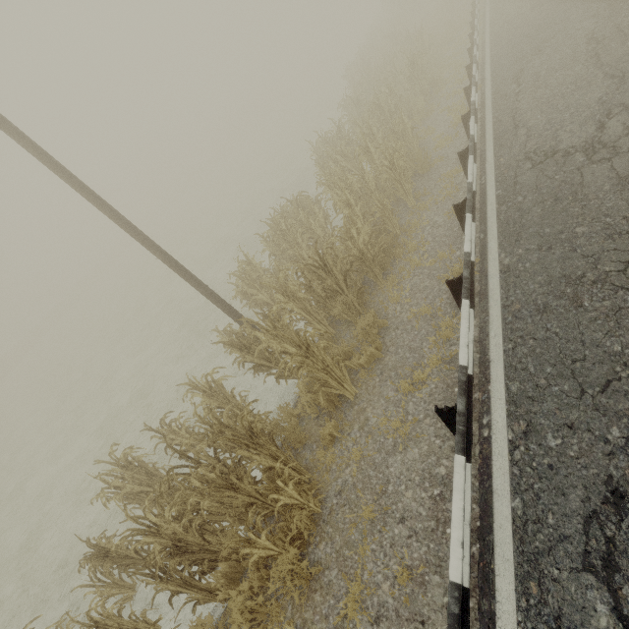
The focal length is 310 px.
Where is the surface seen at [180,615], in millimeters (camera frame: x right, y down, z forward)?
(-2284, 5130, 5355)

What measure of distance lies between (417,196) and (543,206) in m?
3.62

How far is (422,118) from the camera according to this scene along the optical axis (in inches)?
490

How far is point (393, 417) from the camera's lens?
4871 mm

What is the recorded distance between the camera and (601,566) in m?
2.63

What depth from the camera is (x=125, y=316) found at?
2467 cm

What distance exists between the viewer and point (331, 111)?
2764 cm

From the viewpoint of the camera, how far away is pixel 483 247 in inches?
233

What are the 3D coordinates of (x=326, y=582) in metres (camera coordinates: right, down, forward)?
(0.15, 3.37, 3.96)

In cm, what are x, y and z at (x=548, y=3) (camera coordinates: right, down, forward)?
(864, -1147, 1159)

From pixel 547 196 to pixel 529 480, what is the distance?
16.1ft

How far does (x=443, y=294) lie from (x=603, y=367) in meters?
2.69

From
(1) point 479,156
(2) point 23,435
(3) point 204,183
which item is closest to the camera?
(1) point 479,156

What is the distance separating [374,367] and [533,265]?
9.82 feet

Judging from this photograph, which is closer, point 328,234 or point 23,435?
point 328,234

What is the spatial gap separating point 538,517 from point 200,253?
2316cm

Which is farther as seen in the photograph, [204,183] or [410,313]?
[204,183]

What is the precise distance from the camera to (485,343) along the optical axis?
4637 millimetres

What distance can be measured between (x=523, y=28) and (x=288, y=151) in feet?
63.4

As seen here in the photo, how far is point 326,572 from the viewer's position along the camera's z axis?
403cm

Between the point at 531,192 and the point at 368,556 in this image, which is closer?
the point at 368,556

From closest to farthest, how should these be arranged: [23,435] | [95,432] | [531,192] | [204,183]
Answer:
1. [531,192]
2. [95,432]
3. [23,435]
4. [204,183]

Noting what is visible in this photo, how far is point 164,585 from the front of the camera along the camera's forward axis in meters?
4.59
